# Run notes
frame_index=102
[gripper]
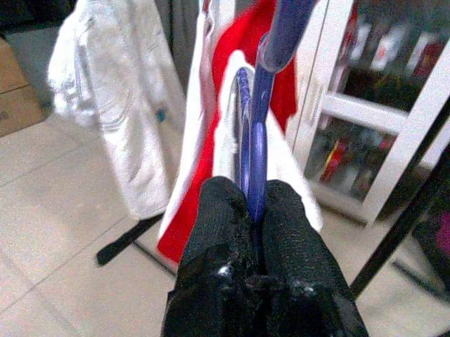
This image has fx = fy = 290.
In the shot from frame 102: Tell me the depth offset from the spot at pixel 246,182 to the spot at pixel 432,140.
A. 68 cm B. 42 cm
A.
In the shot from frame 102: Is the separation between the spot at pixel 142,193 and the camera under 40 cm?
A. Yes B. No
B.
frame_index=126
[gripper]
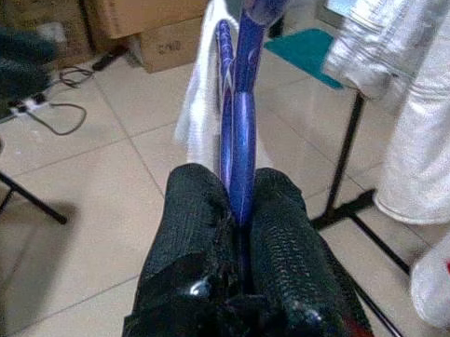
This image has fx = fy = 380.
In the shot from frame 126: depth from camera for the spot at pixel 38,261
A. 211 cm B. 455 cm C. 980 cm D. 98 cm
D.
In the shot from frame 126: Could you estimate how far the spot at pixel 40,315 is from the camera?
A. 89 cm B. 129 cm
A.
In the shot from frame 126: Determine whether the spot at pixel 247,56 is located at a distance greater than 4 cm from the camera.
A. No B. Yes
B.
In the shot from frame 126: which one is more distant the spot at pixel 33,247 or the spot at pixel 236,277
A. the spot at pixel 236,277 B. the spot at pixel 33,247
B.
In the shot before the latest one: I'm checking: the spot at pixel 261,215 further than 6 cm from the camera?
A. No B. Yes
B.
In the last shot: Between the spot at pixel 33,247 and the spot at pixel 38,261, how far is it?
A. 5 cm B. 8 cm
A.
